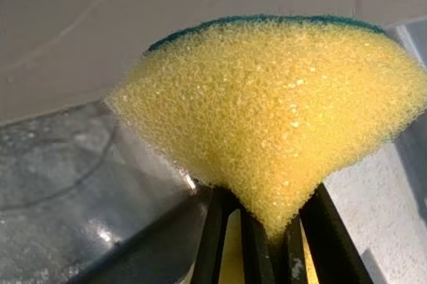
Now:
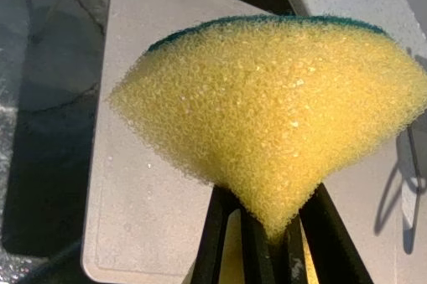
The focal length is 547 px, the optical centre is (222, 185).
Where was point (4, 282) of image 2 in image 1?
out of view
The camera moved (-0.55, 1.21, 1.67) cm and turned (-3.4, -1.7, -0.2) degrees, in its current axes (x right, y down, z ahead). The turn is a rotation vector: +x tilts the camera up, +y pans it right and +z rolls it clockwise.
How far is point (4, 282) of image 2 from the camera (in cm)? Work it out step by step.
Match in image 1: out of view, so can't triangulate
Depth ≈ 41.6 cm
